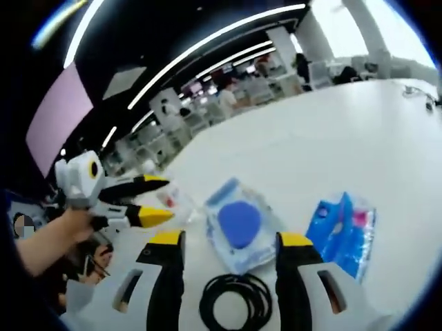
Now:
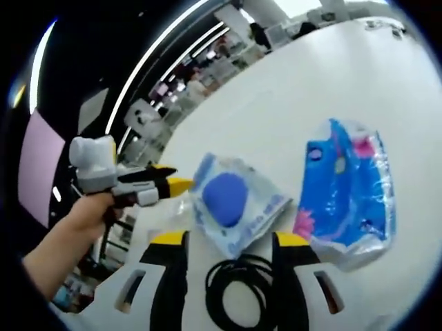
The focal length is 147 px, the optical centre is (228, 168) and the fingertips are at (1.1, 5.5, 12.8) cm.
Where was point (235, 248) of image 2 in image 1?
[241, 267]
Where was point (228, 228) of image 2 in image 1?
[237, 249]
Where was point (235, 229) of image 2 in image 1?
[243, 251]
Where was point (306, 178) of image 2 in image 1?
[310, 229]
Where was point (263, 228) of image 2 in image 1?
[268, 257]
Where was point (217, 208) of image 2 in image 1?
[230, 229]
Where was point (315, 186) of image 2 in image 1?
[315, 237]
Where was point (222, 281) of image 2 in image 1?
[218, 289]
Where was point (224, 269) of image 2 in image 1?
[225, 280]
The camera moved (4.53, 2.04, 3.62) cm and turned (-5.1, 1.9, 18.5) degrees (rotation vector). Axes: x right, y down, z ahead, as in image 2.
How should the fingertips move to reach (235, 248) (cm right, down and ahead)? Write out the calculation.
Same point in image 1: (241, 267)
Lens distortion: too large to triangulate
Depth ≈ 14.7 cm
Right of the camera ≈ 0.9 cm
Down from the camera ≈ 9.1 cm
Offset = (right, down, depth) - fingertips = (0.9, 9.1, 14.7) - (1.1, 5.5, 12.8) = (-0.2, 3.6, 1.9) cm
Would the fingertips close on that exact spot? no
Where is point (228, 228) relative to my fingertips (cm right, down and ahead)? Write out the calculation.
Same point in image 1: (237, 249)
Lens distortion: too large to triangulate
Depth ≈ 19.2 cm
Right of the camera ≈ 0.0 cm
Down from the camera ≈ 8.4 cm
Offset = (right, down, depth) - fingertips = (0.0, 8.4, 19.2) - (1.1, 5.5, 12.8) = (-1.1, 2.9, 6.4) cm
Would the fingertips close on that exact spot? no
